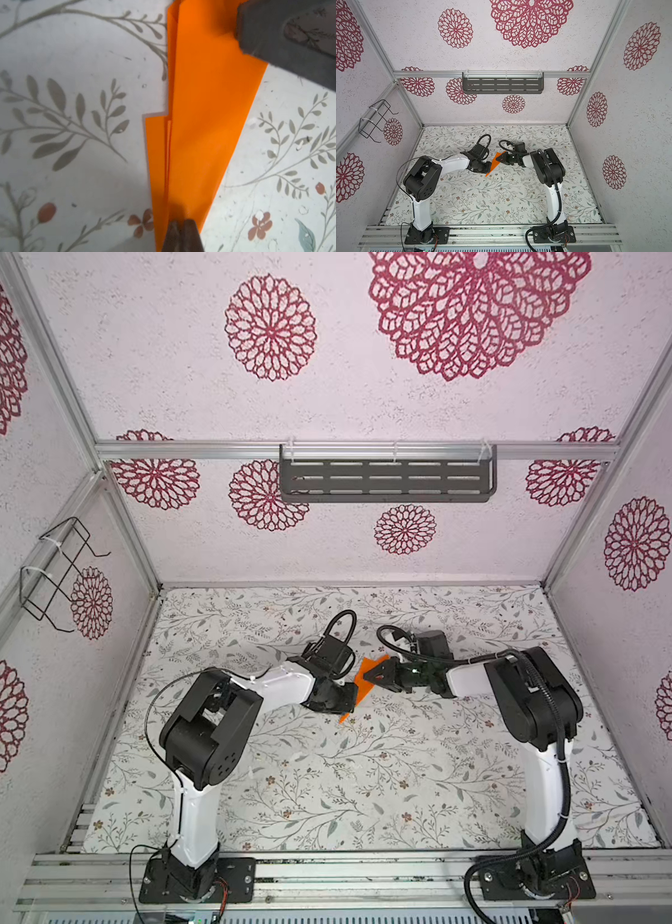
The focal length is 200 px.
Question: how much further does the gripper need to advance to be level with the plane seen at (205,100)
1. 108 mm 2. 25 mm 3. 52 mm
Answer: 2. 25 mm

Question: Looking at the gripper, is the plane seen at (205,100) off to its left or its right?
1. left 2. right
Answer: 2. right

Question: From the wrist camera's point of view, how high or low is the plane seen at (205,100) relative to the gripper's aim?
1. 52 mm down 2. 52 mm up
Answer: 2. 52 mm up

